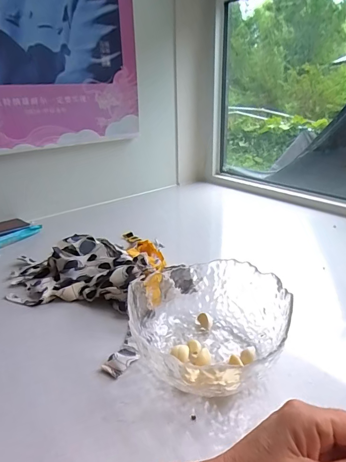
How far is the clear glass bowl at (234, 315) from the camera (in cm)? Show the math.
Edge pixels: (129, 325), (290, 325)
True size: about 20.2 cm
Apparent size = 290 - 129 = 161 px
Focal length: about 350 px
Depth = focal length * true size / apparent size = 350 * 20.2 / 161 = 43.9 cm
